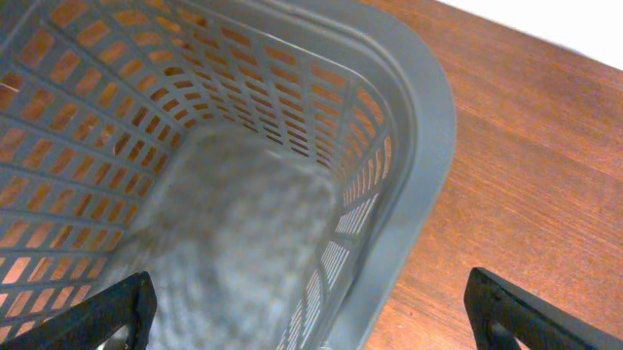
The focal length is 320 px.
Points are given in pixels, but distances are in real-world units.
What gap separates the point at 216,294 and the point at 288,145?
0.202 m

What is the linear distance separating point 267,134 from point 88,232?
23.6 centimetres

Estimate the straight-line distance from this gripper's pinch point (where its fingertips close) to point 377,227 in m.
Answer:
0.053

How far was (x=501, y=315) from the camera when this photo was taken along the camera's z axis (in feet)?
0.244

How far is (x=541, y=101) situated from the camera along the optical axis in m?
0.432

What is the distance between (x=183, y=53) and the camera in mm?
290

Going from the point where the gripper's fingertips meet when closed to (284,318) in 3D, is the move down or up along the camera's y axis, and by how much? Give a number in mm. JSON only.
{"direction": "down", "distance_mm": 134}

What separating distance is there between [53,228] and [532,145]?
56.1cm

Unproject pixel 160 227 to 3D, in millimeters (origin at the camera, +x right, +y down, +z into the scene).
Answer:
(-197, 66, 405)

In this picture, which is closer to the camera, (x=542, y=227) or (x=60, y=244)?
(x=60, y=244)

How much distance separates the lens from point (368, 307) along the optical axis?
0.424 feet

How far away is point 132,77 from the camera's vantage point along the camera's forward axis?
30.0 centimetres

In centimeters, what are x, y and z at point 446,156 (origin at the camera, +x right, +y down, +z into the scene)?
(5.8, -0.9, 13.8)

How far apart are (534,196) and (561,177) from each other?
4.4 centimetres

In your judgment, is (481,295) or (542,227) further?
(542,227)

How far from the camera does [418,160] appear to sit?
13.9cm

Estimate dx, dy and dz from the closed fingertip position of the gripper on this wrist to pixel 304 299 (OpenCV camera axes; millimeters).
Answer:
(-9, 109, 267)

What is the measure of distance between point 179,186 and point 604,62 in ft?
1.988

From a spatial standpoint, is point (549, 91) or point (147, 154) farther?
point (549, 91)

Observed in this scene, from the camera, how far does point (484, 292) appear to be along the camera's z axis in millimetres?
82

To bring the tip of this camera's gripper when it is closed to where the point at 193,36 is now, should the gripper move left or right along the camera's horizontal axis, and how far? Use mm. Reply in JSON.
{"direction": "left", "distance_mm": 93}

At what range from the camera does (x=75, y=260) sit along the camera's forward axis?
341 millimetres

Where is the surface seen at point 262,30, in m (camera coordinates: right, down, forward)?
(-0.030, -0.087, 0.189)

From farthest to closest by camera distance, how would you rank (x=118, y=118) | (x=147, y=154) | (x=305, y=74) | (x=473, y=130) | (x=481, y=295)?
(x=473, y=130), (x=147, y=154), (x=118, y=118), (x=305, y=74), (x=481, y=295)

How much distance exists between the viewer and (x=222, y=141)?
1.394 feet

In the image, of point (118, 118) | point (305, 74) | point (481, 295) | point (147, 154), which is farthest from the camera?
point (147, 154)

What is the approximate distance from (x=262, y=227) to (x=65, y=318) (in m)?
0.328
